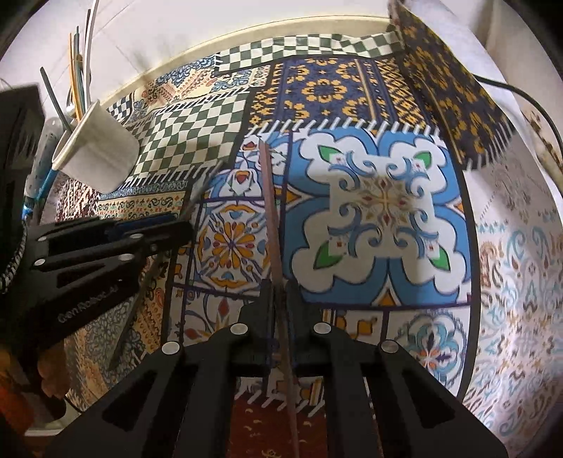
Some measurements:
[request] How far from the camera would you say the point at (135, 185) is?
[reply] 192 mm.
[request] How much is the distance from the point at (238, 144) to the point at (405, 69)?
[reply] Estimated: 198 mm.
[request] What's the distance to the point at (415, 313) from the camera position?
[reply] I'd say 100 mm.
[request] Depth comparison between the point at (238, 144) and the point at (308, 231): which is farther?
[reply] The point at (238, 144) is deeper.
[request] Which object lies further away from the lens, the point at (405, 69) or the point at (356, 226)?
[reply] Looks like the point at (405, 69).
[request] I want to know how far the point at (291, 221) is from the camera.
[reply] 135 mm.
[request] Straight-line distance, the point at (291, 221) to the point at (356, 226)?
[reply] Close to 40 mm.
